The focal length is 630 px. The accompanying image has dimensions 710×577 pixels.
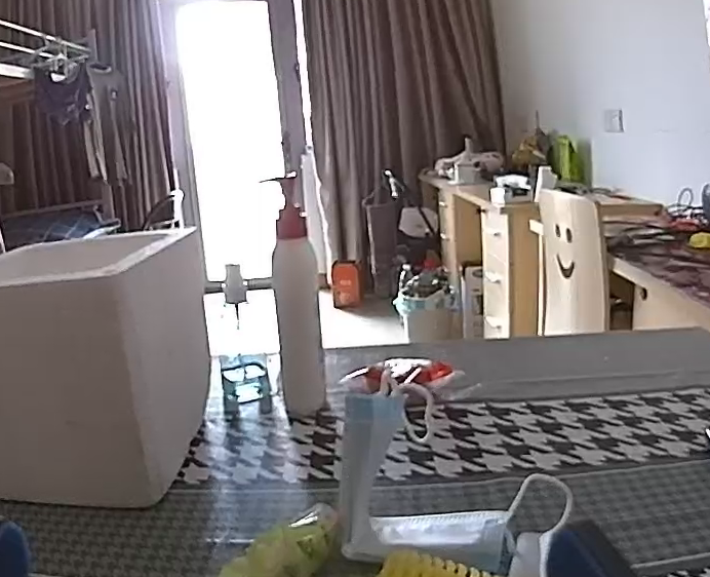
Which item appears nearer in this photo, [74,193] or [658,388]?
[658,388]

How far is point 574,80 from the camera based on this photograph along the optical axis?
262.3 centimetres

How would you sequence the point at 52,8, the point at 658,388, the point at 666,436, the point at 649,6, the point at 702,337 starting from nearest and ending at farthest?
the point at 666,436 → the point at 658,388 → the point at 702,337 → the point at 649,6 → the point at 52,8

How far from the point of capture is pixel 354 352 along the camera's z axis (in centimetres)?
68.2

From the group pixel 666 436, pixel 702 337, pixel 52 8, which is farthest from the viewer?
pixel 52 8

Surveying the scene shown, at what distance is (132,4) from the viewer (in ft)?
11.895

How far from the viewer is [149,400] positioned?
0.376 m

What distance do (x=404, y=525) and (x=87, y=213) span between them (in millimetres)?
3857

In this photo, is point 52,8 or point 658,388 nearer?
point 658,388

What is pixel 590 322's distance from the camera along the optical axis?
1.252m

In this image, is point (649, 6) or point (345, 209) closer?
point (649, 6)

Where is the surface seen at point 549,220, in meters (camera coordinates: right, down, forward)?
(0.455, -0.163, 1.419)

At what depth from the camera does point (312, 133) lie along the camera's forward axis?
3917mm

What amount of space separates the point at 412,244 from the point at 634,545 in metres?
3.174

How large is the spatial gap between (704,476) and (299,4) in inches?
158.74

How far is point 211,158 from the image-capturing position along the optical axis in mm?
4061

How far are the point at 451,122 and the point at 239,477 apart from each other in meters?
3.748

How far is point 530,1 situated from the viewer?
9.732ft

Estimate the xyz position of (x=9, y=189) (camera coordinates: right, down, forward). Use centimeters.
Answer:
(-234.5, -72.8, 383.3)

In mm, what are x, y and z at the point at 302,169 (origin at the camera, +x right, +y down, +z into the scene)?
(-339, -784, 4107)

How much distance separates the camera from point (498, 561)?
0.307m

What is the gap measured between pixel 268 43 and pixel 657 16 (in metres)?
2.749

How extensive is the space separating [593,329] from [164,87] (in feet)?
10.958
